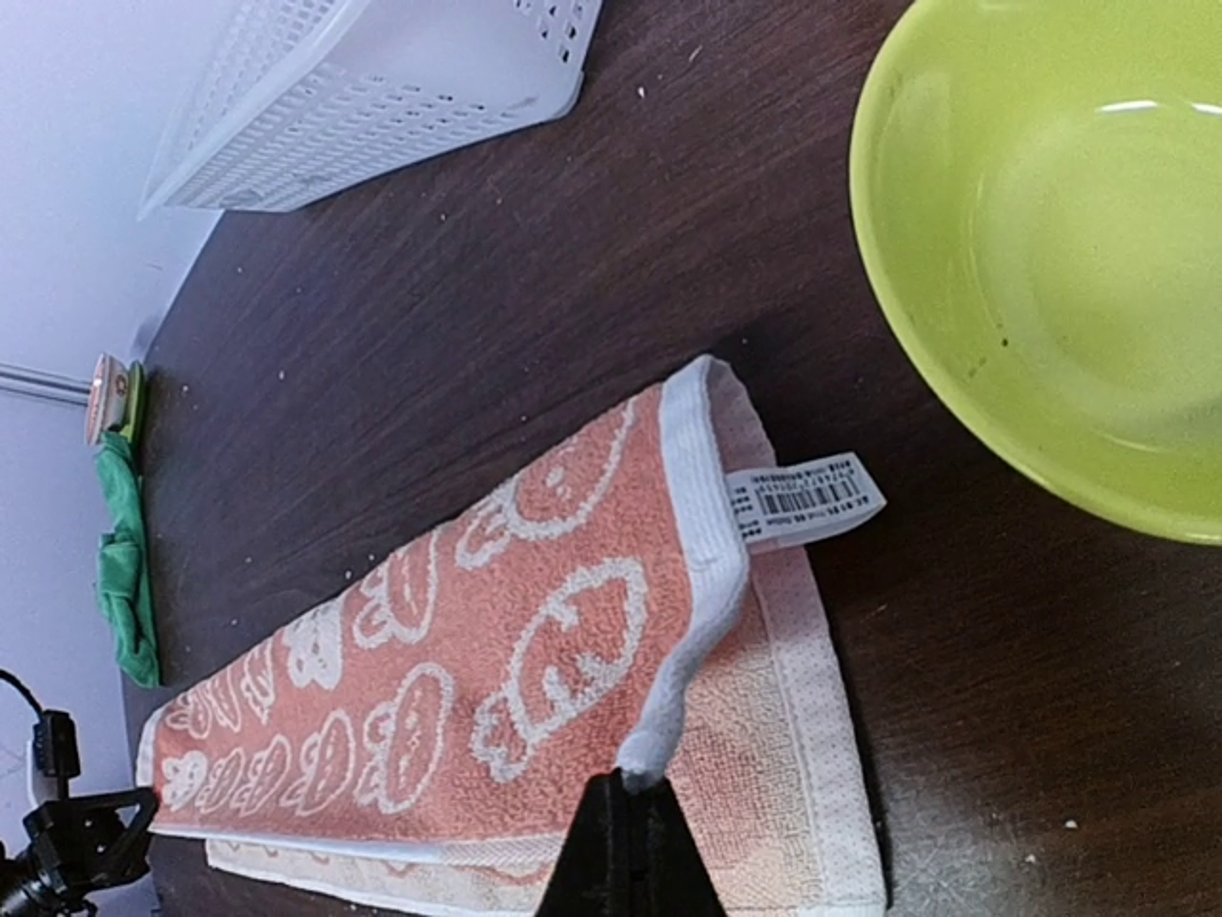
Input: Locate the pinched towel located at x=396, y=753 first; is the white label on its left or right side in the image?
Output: right
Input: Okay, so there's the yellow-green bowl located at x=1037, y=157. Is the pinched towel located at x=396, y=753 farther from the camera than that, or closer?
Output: farther
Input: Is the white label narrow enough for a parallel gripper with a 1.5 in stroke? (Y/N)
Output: Y
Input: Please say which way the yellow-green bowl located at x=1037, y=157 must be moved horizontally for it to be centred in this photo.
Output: left
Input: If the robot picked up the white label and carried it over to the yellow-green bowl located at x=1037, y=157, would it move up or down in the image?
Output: up
